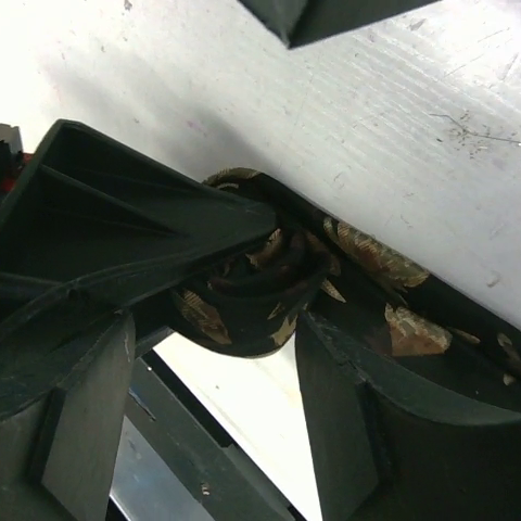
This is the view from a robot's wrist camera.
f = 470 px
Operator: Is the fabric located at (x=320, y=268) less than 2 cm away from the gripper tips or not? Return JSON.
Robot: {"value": false}
